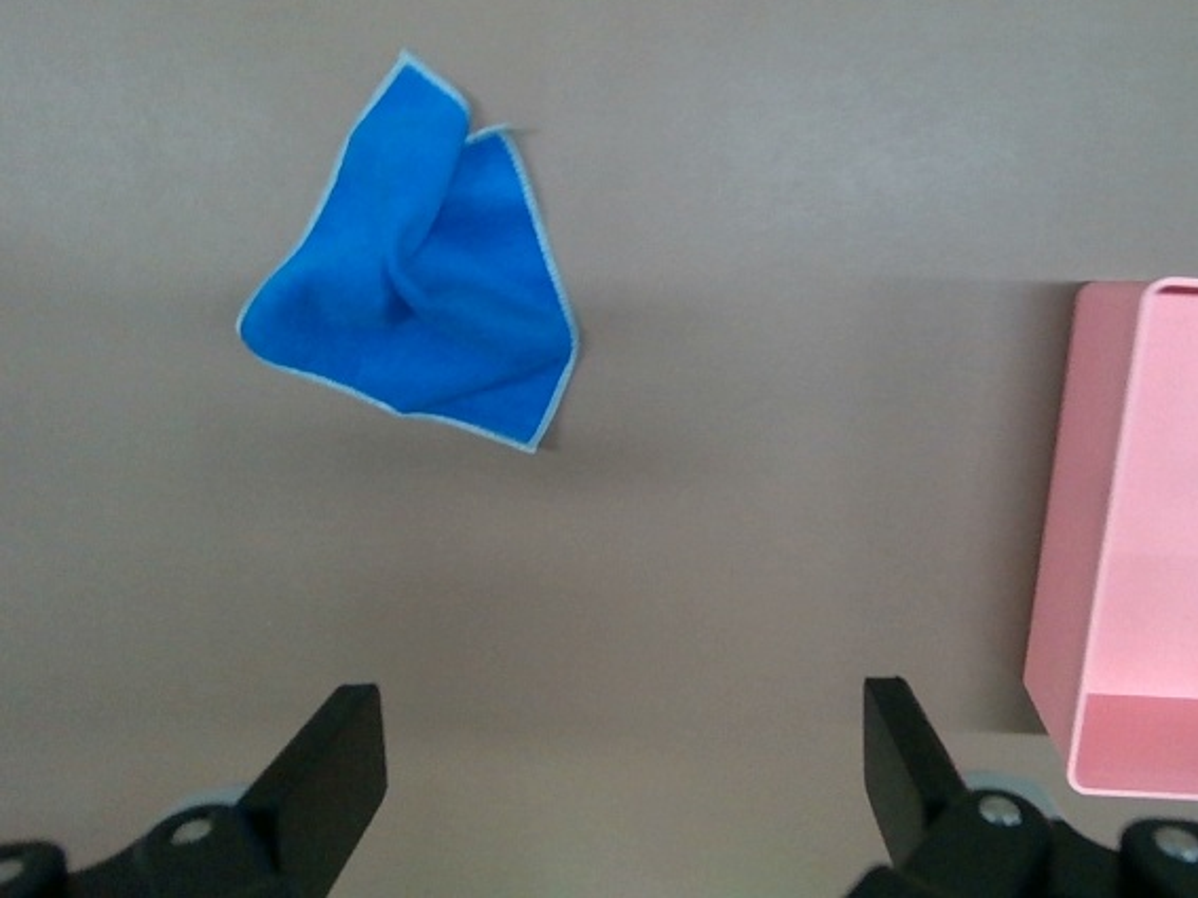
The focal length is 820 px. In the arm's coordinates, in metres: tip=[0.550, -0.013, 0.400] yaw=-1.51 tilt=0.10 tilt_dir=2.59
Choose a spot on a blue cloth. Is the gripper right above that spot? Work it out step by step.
Blue cloth: at (419, 301)
Where the gripper would land: (692, 366)
Gap right in the picture ≈ -0.174 m
Gap up in the picture ≈ 0.049 m
Picture right, in the arm's axes = (cos(yaw), sin(yaw)) = (cos(-1.51), sin(-1.51)) = (0.061, -0.998)
Picture up, in the arm's axes = (-sin(yaw), cos(yaw)) = (0.998, 0.061)
Move = gap right * picture right + gap up * picture up = -0.174 * (0.061, -0.998) + 0.049 * (0.998, 0.061) = (0.038, 0.177) m
Goal = tip + move = (0.550, -0.013) + (0.038, 0.177) = (0.588, 0.164) m
Distance to move = sqrt(0.038^2 + 0.177^2) = 0.181 m
Lined up (within 0.02 m)? 0.181 >= 0.02, so no
